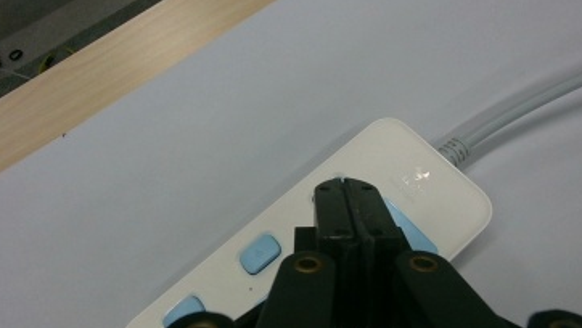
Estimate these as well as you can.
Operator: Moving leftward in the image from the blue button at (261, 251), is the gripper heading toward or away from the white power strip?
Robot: away from
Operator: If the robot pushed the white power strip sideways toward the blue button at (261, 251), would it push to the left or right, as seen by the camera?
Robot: left
